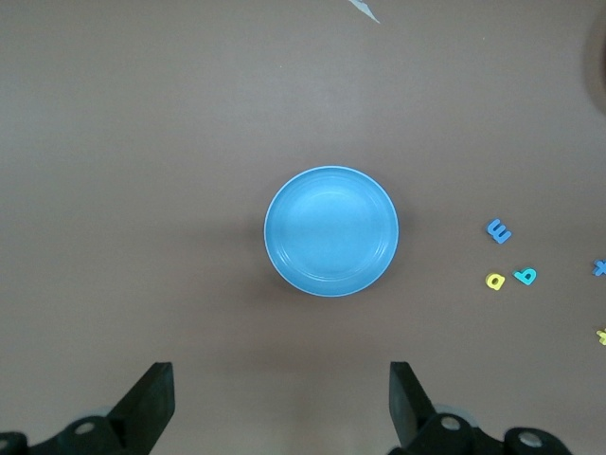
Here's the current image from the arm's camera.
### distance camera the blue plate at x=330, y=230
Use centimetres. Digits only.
56.0

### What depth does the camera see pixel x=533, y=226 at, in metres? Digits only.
0.562

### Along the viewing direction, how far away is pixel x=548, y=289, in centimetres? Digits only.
58.3

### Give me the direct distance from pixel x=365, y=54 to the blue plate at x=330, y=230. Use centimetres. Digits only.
25.6

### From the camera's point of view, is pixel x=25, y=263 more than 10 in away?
yes

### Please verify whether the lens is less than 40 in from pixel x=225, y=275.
yes

